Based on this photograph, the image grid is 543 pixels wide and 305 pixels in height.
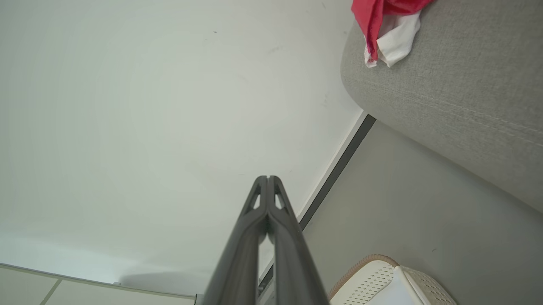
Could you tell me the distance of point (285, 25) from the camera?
1.847ft

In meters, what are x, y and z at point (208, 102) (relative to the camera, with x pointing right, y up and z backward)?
(-0.195, 0.207, -0.642)

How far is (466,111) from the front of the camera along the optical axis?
0.574ft

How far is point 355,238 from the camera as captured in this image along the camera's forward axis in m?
0.67

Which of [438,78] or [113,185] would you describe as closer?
[438,78]

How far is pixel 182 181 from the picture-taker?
773mm

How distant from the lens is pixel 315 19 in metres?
0.56

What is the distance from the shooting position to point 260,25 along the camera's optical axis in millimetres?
556

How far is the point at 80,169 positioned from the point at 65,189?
4.93 inches

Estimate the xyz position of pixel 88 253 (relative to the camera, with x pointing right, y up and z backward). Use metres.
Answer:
(-0.825, -0.388, -0.897)

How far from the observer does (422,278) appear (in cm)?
35.5

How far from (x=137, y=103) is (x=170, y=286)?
3.130ft

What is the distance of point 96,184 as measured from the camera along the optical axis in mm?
735

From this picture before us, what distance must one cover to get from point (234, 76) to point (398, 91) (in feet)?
1.58

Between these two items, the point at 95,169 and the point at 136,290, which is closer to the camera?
the point at 95,169

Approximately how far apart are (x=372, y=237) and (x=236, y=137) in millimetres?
537

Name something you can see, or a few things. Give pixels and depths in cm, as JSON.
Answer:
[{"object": "seat", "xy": [458, 92], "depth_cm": 17.7}]

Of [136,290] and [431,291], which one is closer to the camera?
[431,291]
